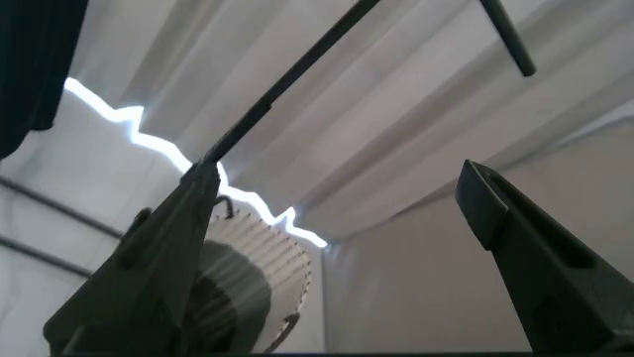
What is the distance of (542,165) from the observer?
1.18m

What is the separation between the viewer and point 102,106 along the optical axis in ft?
3.61

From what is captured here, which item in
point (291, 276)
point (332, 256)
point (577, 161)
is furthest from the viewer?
point (332, 256)

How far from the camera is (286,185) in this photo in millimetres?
1351

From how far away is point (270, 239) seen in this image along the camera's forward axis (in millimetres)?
868

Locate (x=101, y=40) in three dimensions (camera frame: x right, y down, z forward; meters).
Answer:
(-0.652, -0.421, 0.963)

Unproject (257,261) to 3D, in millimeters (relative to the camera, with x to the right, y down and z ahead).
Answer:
(-168, 237, 917)

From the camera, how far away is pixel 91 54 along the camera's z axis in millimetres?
991

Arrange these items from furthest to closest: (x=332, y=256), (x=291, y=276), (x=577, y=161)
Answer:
(x=332, y=256) > (x=577, y=161) > (x=291, y=276)

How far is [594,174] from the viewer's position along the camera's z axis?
1042 millimetres

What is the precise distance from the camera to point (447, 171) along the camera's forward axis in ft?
4.27

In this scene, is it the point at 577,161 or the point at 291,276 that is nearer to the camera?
the point at 291,276

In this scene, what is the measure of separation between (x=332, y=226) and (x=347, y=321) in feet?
1.41

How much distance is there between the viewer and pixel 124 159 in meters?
1.10

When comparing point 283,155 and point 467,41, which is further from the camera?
point 283,155

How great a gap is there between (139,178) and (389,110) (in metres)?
0.90

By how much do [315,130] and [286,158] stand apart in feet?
0.56

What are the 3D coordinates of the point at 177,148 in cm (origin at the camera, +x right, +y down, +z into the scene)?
(-51.1, -11.2, 118.4)

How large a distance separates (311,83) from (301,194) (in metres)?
0.51

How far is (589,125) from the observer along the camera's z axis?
3.682 feet

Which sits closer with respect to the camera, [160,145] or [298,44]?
[298,44]

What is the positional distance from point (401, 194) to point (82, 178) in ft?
3.88

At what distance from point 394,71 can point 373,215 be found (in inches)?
28.02
